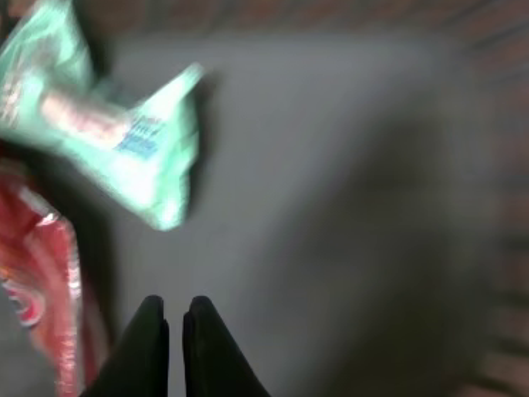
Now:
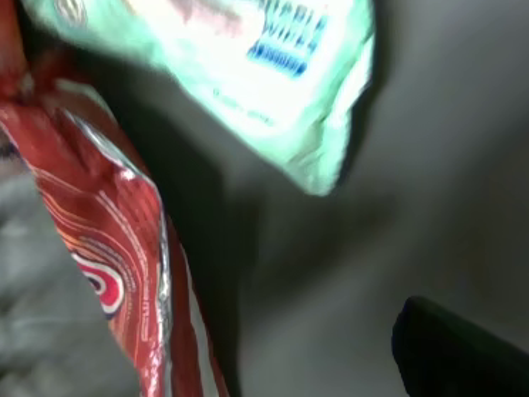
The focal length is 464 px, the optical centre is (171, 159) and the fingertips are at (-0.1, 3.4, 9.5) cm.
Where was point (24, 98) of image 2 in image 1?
out of view
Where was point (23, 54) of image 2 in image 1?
out of view
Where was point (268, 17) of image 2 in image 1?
[128, 126]
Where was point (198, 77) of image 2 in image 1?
[87, 161]
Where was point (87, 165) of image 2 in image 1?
[19, 217]
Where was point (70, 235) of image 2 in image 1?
[3, 268]
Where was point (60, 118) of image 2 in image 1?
[0, 188]
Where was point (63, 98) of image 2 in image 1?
[2, 174]
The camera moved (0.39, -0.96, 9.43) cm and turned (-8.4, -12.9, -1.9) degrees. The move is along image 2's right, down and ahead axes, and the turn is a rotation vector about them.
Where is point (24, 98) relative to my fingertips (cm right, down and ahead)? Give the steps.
Same point in image 1: out of view, so can't triangulate
Estimated depth ≈ 15.3 cm
Right of the camera = (x - centre x) · depth / focal length = (24 - 171) · 15.3 / 464 = -4.8 cm
Down from the camera = (y - centre y) · depth / focal length = (98 - 159) · 15.3 / 464 = -2.0 cm
From the fingertips = (right, down, depth) - fingertips = (-4.8, -2.0, 15.3) - (-0.1, 3.4, 9.5) = (-4.7, -5.4, 5.8) cm
Between the fingers? no
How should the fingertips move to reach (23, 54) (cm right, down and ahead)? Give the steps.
Same point in image 1: out of view, so can't triangulate
Estimated depth ≈ 16.7 cm
Right of the camera = (x - centre x) · depth / focal length = (23 - 171) · 16.7 / 464 = -5.3 cm
Down from the camera = (y - centre y) · depth / focal length = (54 - 159) · 16.7 / 464 = -3.8 cm
From the fingertips = (right, down, depth) - fingertips = (-5.3, -3.8, 16.7) - (-0.1, 3.4, 9.5) = (-5.2, -7.2, 7.2) cm
Between the fingers? no
